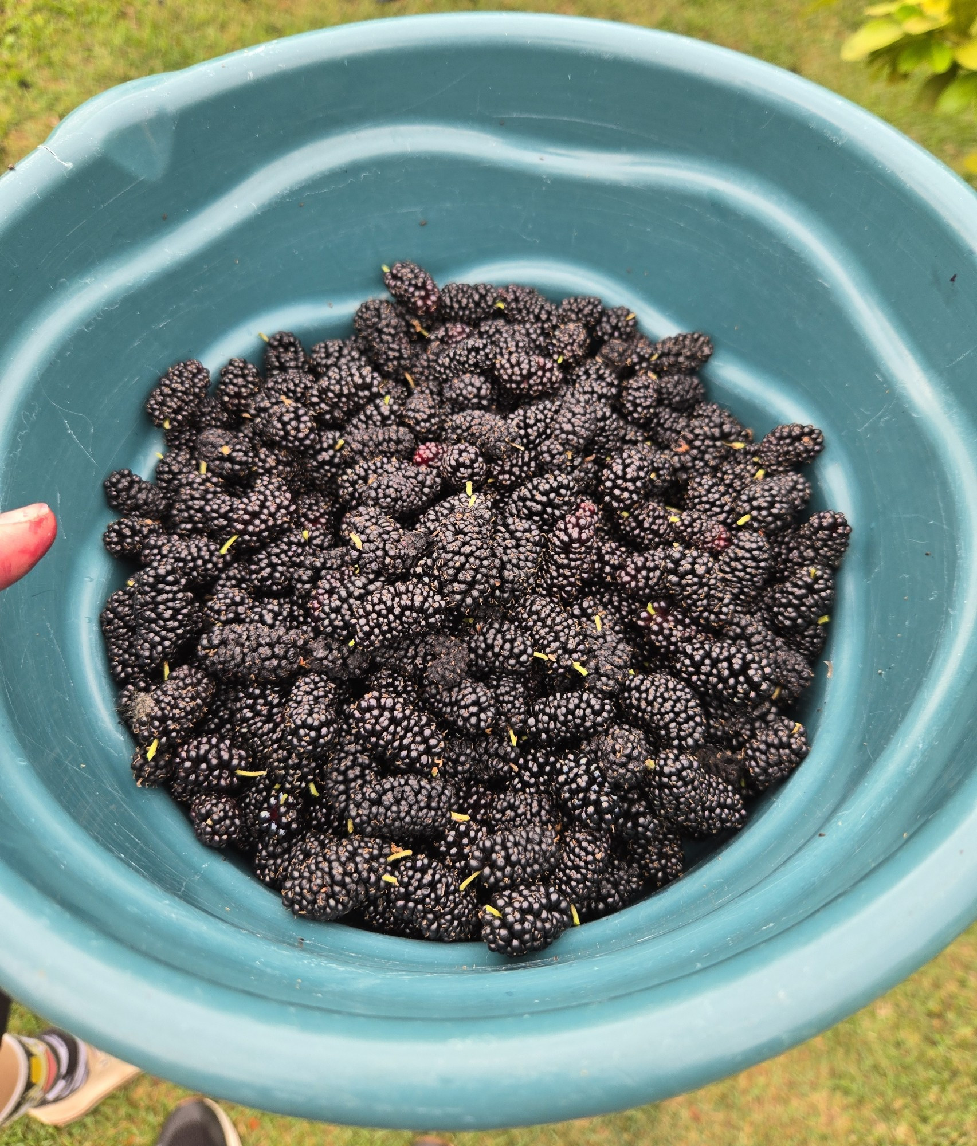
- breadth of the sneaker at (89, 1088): 85 millimetres
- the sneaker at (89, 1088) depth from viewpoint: 823 millimetres
